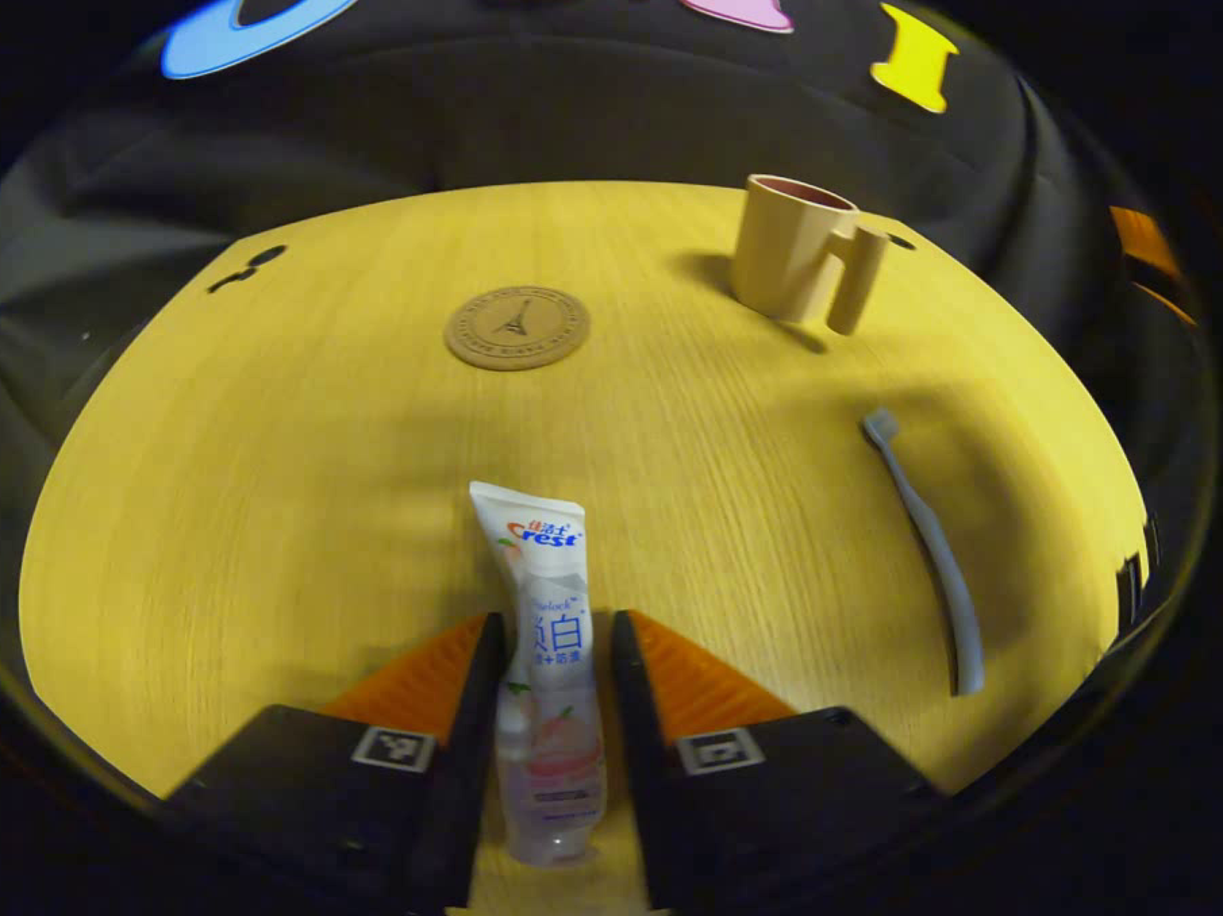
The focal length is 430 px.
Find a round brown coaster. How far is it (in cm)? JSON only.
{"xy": [516, 328], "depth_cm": 24.9}
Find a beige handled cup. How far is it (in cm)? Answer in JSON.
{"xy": [787, 250], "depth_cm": 21.7}
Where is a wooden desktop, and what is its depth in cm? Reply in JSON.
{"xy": [238, 488], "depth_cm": 17.8}
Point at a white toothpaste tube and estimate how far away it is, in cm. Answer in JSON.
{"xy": [543, 581], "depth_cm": 13.3}
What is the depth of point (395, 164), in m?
0.407
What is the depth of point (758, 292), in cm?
25.4
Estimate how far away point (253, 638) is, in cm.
12.9
